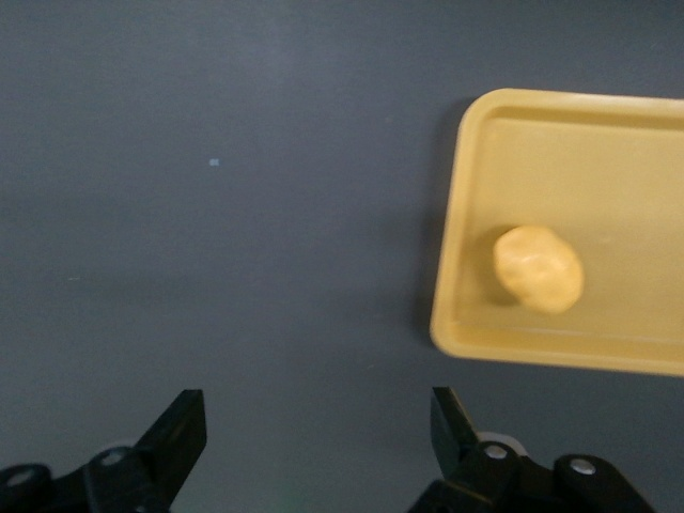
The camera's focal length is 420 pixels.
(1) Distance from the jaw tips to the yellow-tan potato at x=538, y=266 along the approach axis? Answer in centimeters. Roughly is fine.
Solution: 21 cm from the fingertips.
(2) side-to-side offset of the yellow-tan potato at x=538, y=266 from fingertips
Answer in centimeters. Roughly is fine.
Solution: Maybe 18 cm right.
